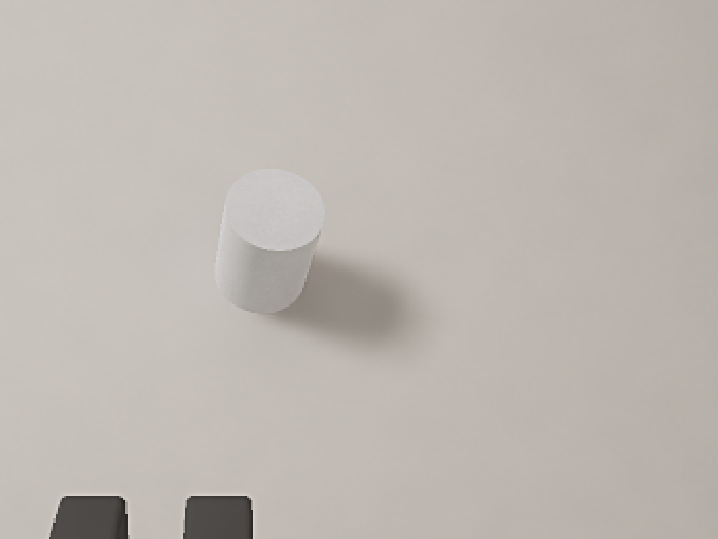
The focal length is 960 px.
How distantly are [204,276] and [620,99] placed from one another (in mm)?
158

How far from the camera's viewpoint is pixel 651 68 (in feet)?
1.121

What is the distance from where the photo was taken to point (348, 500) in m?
0.235

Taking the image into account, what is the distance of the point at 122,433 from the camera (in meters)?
0.231

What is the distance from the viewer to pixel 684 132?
1.076 ft

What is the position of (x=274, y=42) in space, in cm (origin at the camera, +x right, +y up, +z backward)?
(-2.8, 7.4, -31.3)

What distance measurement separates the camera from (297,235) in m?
0.235

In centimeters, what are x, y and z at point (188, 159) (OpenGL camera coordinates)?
(-5.1, 3.3, -28.0)

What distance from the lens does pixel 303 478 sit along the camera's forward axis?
23.6 cm

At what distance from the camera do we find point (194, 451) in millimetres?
233

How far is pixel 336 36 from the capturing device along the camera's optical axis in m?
0.320
